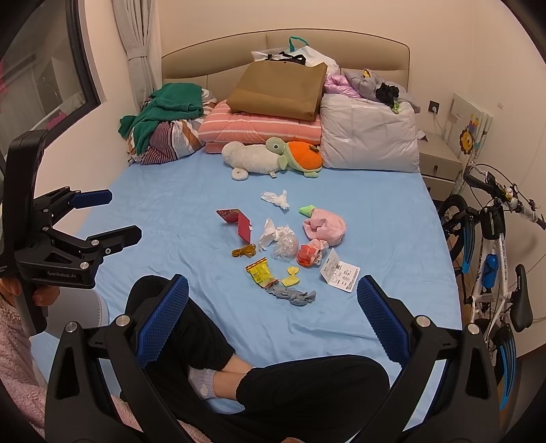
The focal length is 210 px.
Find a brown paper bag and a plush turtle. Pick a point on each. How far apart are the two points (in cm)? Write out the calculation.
Brown paper bag: at (270, 88), depth ≈ 80.8 cm
Plush turtle: at (304, 157), depth ≈ 81.5 cm
Offset across the image ≈ 36.3 cm
Depth offset = 81.5 - 80.8 = 0.7 cm
Total distance = √(offset across the image² + depth offset²) = √(36.3² + 0.7²) = 36.3 cm
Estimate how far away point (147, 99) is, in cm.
105.5
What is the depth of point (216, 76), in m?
1.14
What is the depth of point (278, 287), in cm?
54.4
